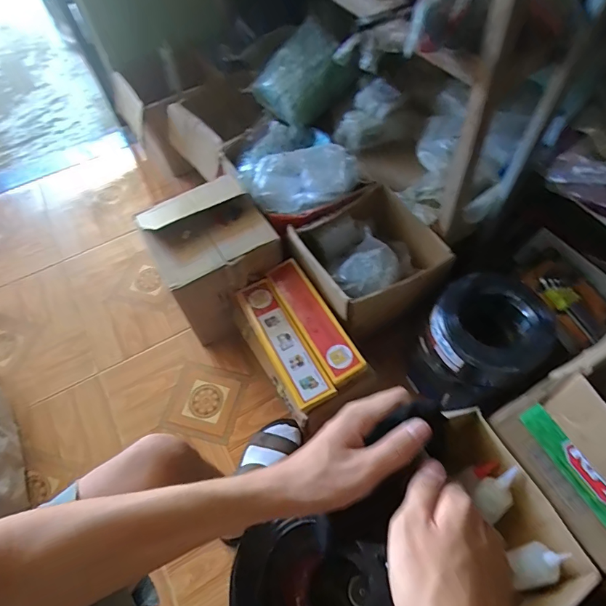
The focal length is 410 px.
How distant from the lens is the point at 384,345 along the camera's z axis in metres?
0.98

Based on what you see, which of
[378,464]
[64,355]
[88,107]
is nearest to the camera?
[378,464]

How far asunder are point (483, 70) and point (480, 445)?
1.882 ft

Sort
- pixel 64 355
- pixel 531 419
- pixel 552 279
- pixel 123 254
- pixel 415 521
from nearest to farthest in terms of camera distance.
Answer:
pixel 415 521 < pixel 531 419 < pixel 552 279 < pixel 64 355 < pixel 123 254

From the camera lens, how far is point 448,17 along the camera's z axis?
1.940 ft

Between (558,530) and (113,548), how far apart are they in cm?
59.7

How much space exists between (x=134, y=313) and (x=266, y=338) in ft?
1.51

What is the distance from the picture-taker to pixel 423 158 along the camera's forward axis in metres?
1.00

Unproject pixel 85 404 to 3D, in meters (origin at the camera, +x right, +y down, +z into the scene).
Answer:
(-0.518, 0.241, 0.981)

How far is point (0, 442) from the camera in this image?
0.83 meters

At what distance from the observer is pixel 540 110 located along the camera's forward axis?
0.69m

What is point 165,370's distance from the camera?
98.9cm

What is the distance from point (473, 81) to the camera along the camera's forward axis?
0.65 meters

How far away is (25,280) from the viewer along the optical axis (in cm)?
119.2

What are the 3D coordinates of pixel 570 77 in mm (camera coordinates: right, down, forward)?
(509, -429, 785)

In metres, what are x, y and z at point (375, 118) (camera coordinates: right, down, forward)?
(0.183, -0.466, 1.043)

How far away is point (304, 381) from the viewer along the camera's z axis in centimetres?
79.6

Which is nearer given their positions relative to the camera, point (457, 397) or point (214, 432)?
point (457, 397)

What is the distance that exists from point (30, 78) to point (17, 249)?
3.693 feet

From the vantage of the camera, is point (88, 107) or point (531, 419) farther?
point (88, 107)

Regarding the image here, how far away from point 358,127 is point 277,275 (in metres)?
0.41

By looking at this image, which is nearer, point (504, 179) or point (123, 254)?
point (504, 179)

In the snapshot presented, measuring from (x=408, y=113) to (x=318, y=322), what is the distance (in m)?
0.59
